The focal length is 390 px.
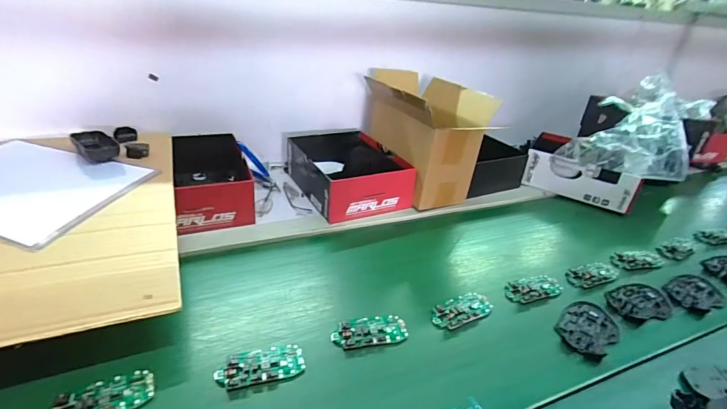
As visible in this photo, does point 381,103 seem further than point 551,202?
No

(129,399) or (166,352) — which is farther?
(166,352)

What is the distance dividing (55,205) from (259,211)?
0.307 m

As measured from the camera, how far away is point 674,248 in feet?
2.531

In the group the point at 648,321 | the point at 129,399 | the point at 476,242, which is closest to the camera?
the point at 129,399

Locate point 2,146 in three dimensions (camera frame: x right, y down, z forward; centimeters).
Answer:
(-62.6, -10.0, 68.4)

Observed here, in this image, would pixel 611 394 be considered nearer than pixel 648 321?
Yes

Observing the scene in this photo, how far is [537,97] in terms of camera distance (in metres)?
1.215

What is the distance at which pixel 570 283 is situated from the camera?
663 millimetres

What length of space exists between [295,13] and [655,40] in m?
1.053

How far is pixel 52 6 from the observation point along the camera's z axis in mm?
716

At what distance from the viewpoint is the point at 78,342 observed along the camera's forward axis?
1.524 feet

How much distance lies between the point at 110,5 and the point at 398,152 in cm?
63.0

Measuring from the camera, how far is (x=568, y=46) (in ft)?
3.562

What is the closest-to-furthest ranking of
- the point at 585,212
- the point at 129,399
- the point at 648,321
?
the point at 129,399
the point at 648,321
the point at 585,212

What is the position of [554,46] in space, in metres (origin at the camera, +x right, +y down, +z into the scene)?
(0.541, -0.448, 1.116)

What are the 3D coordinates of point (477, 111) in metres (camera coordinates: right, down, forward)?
(0.234, -0.191, 0.811)

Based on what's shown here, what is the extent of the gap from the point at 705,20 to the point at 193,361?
5.094 ft

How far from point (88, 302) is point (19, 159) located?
1.332ft

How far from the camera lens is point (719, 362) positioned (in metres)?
0.510

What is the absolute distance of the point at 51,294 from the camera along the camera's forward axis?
17.29 inches

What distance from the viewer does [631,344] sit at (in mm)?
558

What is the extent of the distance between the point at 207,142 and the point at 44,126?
319mm
